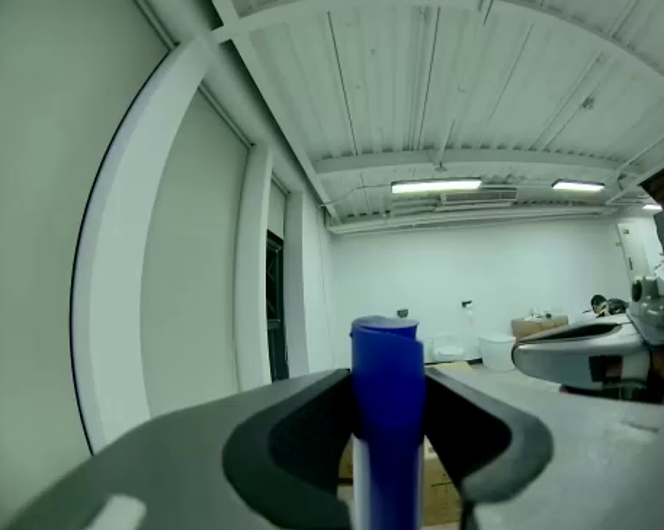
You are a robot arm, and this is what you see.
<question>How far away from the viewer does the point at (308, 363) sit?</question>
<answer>about 2.04 meters</answer>
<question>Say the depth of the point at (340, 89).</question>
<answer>about 1.50 meters</answer>
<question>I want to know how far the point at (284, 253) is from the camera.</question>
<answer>about 2.31 meters</answer>
